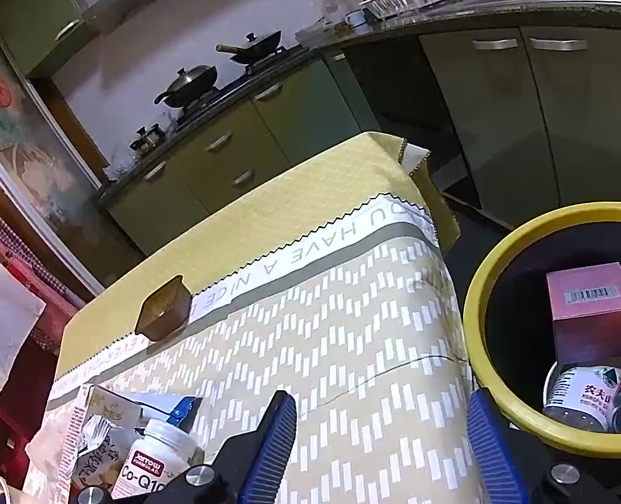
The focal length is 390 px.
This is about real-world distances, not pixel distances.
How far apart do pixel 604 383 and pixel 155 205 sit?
1932mm

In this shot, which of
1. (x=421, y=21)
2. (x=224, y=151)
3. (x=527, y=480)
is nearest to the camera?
(x=527, y=480)

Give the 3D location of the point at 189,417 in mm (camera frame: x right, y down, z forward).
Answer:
(-105, 132, 290)

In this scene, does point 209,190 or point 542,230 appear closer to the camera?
point 542,230

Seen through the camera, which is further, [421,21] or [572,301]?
[421,21]

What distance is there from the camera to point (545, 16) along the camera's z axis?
0.525 m

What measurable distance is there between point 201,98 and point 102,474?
6.700ft

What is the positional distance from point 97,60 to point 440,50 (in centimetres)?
199.9

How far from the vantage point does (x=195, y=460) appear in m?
0.242

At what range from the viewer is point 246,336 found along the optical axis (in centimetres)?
33.0

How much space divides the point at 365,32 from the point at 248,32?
1130mm

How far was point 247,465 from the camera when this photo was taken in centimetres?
8.0

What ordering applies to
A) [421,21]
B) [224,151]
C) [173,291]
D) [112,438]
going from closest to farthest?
[112,438] → [173,291] → [421,21] → [224,151]

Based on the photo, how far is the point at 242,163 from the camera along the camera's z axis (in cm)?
188.3

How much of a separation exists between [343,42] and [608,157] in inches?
46.44

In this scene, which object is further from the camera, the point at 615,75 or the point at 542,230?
the point at 615,75

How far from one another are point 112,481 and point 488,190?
126.2cm

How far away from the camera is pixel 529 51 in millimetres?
628

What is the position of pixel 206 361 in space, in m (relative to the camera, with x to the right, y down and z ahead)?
(-0.098, 0.097, 0.338)

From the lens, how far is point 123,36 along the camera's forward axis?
6.113 feet

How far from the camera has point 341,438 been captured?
0.672ft

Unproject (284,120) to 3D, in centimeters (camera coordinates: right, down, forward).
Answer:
(-14.6, -65.2, 184.4)

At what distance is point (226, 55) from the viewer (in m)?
2.097
